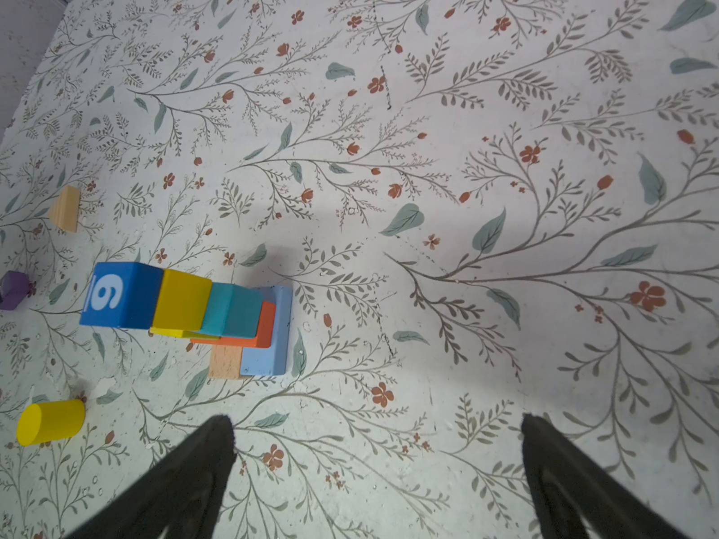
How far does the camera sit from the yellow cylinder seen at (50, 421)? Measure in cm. 24.9
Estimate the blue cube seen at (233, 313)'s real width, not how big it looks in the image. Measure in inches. 1.2
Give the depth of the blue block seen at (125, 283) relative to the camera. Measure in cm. 14.4
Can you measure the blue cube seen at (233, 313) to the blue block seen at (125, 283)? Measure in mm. 55
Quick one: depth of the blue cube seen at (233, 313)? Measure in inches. 7.2
